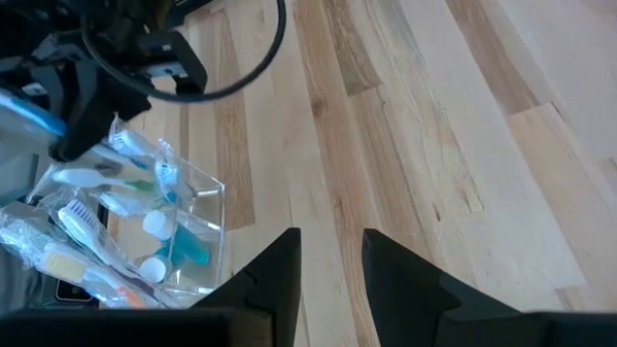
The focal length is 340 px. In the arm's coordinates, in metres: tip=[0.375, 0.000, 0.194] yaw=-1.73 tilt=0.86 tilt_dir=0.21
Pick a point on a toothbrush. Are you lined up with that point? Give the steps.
Toothbrush: pixel (83, 177)
Spot straight below the gripper: (406, 298)
Offset right in the image ≈ -0.192 m
Offset up in the image ≈ 0.073 m
Image right, in the arm's axes = (cos(yaw), sin(yaw)) = (cos(-1.73), sin(-1.73)) = (-0.159, -0.987)
Image up, in the arm's axes = (-sin(yaw), cos(yaw)) = (0.987, -0.159)
Move = offset right * image right + offset up * image up = -0.192 * (-0.159, -0.987) + 0.073 * (0.987, -0.159) = (0.103, 0.178) m
New position = tip + move = (0.375, 0.000) + (0.103, 0.178) = (0.478, 0.178) m
Length of the move = sqrt(0.103^2 + 0.178^2) = 0.206 m
Lined up (within 0.02 m)? 0.206 >= 0.02, so no
